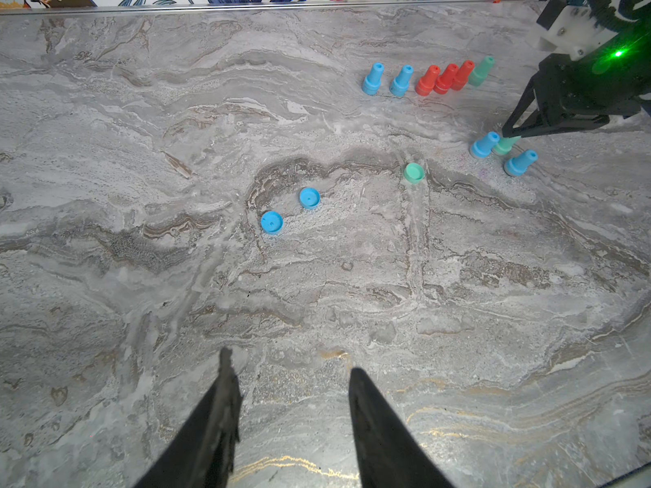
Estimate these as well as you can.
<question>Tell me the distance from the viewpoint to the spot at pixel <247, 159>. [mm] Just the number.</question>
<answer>349</answer>
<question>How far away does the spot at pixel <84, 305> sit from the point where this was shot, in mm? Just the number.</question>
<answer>251</answer>
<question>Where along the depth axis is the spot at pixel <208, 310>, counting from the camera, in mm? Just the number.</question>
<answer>276</answer>
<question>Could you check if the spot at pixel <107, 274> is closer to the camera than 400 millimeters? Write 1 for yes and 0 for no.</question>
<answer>1</answer>
